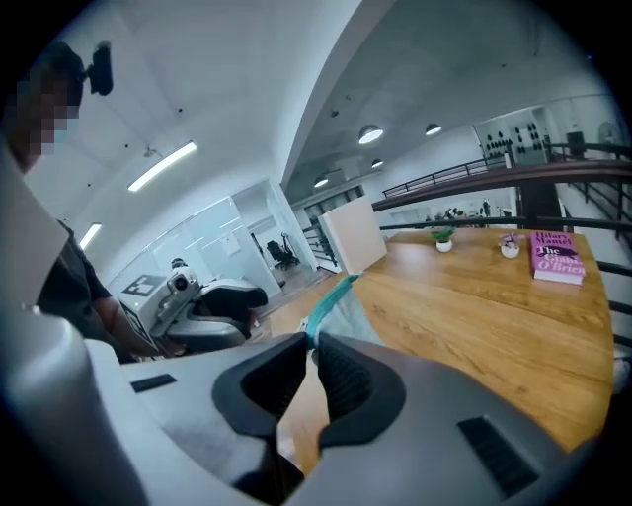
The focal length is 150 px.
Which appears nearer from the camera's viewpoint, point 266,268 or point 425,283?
point 425,283

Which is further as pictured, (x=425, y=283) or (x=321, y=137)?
(x=321, y=137)

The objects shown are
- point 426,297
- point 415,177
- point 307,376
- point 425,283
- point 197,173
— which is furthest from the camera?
point 415,177

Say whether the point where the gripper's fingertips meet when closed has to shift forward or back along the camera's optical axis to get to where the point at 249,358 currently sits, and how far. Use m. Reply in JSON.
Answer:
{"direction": "back", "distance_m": 0.042}

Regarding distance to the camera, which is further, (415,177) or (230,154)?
(415,177)

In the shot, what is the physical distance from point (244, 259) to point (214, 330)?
121.55 inches

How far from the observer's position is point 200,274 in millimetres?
2574

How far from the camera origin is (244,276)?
9.466 ft

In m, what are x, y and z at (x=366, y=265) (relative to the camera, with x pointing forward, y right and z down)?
(0.706, 0.246, 0.036)

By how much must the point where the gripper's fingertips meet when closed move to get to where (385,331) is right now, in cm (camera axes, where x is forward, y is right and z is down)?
(24.0, 18.8, 13.9)

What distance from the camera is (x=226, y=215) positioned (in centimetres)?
267.7

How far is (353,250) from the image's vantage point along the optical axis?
0.673 m

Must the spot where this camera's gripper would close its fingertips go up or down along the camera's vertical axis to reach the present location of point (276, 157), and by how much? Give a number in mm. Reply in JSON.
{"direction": "up", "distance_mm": 1903}

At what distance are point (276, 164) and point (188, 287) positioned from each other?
313.1 cm

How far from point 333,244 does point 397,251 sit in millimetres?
334

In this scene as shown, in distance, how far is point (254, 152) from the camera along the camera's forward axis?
2618mm

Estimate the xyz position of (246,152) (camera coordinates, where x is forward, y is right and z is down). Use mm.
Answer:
(2567, -1462, -2202)

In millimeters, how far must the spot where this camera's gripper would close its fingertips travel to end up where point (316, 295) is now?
611

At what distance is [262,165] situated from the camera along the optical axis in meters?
2.722

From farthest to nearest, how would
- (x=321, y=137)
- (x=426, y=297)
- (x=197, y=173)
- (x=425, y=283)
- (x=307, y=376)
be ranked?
(x=321, y=137) → (x=197, y=173) → (x=425, y=283) → (x=426, y=297) → (x=307, y=376)

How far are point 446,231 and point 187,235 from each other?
144.86 inches

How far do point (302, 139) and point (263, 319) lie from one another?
9.287ft

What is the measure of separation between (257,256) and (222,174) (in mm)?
1850

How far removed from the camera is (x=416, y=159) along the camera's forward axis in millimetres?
4598

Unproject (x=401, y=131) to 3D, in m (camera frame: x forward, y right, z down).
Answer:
(3.925, 3.012, -4.476)

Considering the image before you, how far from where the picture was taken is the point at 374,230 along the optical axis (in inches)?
27.61

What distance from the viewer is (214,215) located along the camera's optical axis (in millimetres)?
2592
